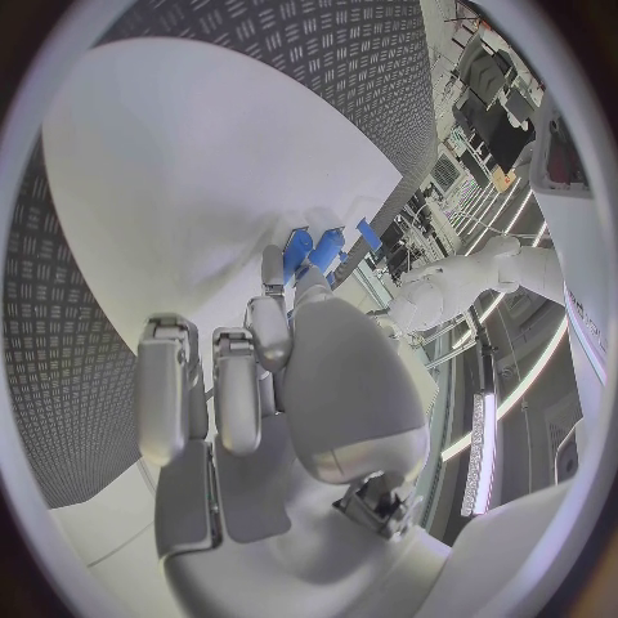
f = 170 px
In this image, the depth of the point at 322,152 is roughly 4.1 inches.
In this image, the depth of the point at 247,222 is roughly 4.1 inches.
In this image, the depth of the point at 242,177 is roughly 3.1 inches.
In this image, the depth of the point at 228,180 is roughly 2.9 inches.
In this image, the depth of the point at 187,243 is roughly 3.1 inches.
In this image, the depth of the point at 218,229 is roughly 3.6 inches.
